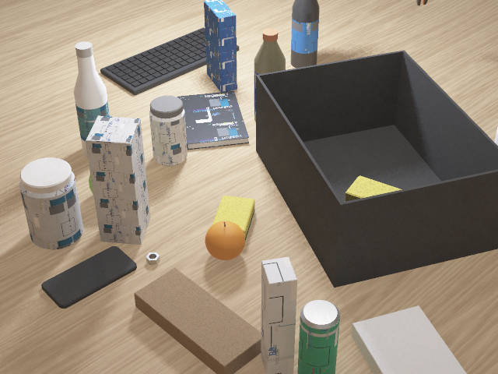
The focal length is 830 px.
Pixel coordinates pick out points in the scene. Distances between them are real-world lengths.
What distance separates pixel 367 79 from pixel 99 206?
1.910ft

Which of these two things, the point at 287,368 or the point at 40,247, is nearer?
the point at 287,368

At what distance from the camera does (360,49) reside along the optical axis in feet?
6.420

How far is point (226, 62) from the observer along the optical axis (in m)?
1.765

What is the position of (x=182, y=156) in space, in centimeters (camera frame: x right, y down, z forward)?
(-12.7, -5.9, 158.5)

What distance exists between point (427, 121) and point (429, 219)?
12.05 inches

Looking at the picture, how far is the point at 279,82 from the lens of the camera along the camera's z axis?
154.8 cm

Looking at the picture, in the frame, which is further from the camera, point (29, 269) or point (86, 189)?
point (86, 189)

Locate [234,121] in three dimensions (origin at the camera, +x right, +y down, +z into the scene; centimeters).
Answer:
(-2.9, -13.2, 168.9)

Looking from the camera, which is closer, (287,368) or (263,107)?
(287,368)

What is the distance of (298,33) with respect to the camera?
1.835m

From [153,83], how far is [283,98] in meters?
0.371

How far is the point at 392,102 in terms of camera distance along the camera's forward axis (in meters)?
1.661

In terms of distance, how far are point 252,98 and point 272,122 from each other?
0.314m

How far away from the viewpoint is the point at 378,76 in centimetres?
161.2

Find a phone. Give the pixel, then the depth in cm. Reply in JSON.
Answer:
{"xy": [88, 276], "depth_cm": 134.1}

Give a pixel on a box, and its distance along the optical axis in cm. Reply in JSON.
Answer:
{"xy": [278, 315], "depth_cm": 110.2}

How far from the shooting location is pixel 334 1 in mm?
2161

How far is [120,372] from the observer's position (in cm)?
119.5
